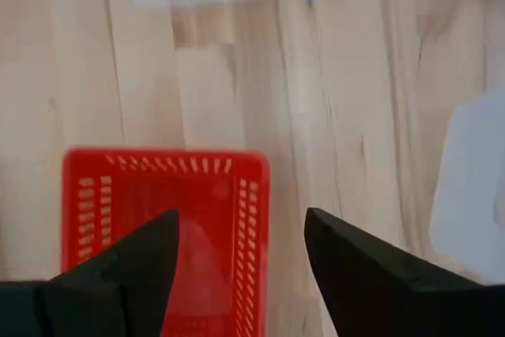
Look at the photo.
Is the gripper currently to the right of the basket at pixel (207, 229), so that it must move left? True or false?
True.
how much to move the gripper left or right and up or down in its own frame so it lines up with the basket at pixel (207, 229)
1.5 cm left; 6.1 cm down.
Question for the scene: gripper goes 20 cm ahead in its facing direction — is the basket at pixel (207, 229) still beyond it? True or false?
False.
